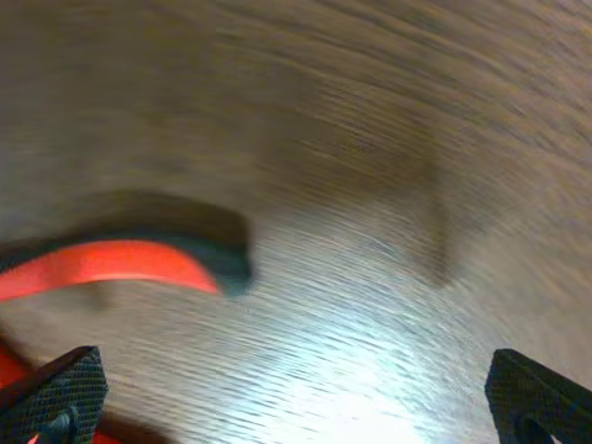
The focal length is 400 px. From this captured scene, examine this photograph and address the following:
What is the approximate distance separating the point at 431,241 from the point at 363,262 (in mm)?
20

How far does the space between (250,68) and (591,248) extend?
11.0 cm

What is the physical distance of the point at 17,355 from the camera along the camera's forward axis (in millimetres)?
113

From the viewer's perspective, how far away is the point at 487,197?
0.112 metres

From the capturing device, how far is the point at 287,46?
0.099 meters

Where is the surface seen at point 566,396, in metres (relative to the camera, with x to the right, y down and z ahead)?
(0.047, 0.030, 0.069)

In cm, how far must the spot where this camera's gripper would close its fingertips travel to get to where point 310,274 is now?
2.7

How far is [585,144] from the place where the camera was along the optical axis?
110 millimetres

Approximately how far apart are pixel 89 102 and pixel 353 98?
6.7 centimetres

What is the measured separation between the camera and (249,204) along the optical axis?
107mm

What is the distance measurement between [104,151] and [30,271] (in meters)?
0.036

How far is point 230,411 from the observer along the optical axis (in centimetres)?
12.1

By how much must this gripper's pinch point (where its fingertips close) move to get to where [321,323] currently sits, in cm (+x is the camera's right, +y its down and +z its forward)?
(0.9, -0.5, 2.2)

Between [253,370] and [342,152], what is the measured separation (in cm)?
6.9

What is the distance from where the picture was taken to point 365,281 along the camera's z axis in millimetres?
115

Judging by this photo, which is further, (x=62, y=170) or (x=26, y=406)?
(x=62, y=170)

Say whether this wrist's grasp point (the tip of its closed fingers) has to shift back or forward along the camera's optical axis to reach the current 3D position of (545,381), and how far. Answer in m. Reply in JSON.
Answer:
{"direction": "back", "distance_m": 0.020}

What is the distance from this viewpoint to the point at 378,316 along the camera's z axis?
0.386 ft

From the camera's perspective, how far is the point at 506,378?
0.088m

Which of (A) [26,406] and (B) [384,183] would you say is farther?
(B) [384,183]

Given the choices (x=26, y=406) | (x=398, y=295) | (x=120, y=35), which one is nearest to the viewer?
(x=26, y=406)

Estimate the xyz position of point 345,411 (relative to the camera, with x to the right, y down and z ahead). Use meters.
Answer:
(0.016, 0.059, 0.124)

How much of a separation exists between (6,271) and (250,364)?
2.77 inches

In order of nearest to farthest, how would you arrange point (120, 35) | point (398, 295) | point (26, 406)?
point (26, 406) → point (120, 35) → point (398, 295)

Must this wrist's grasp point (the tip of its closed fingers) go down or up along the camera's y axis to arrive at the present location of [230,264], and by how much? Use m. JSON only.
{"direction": "up", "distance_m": 0.023}

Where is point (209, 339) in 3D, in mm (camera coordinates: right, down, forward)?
(-25, 34, 116)
